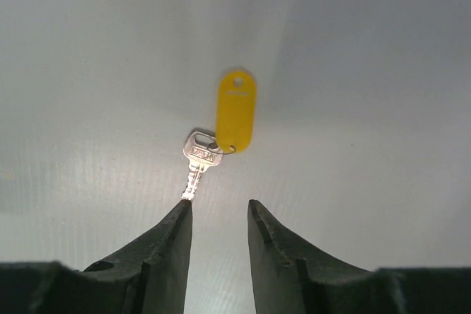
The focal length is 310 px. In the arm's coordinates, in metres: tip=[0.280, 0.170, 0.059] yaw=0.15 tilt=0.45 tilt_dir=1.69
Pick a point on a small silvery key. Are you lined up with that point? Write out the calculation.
Small silvery key: at (200, 145)
Going straight down, the gripper lands at: (218, 161)
Error right in the picture: about -0.010 m
Error up in the picture: about 0.012 m
Picture right, in the arm's axes = (cos(yaw), sin(yaw)) = (cos(0.15), sin(0.15)) = (0.989, 0.149)
Picture up, in the arm's axes = (-sin(yaw), cos(yaw)) = (-0.149, 0.989)
Move = error right * picture right + error up * picture up = -0.010 * (0.989, 0.149) + 0.012 * (-0.149, 0.989) = (-0.012, 0.010) m
Target = tip + move = (0.280, 0.170) + (-0.012, 0.010) = (0.268, 0.180) m
Length of the move = sqrt((-0.012)^2 + 0.010^2) = 0.016 m
Lined up (within 0.02 m)? 0.016 < 0.02, so yes
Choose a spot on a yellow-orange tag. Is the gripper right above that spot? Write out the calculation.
Yellow-orange tag: at (235, 109)
Going straight down, the gripper lands at: (218, 161)
Error right in the picture: about 0.011 m
Error up in the picture: about 0.035 m
Picture right, in the arm's axes = (cos(yaw), sin(yaw)) = (cos(0.15), sin(0.15)) = (0.989, 0.149)
Picture up, in the arm's axes = (-sin(yaw), cos(yaw)) = (-0.149, 0.989)
Move = error right * picture right + error up * picture up = 0.011 * (0.989, 0.149) + 0.035 * (-0.149, 0.989) = (0.006, 0.036) m
Target = tip + move = (0.280, 0.170) + (0.006, 0.036) = (0.286, 0.206) m
Length of the move = sqrt(0.006^2 + 0.036^2) = 0.036 m
Lined up (within 0.02 m)? 0.036 >= 0.02, so no
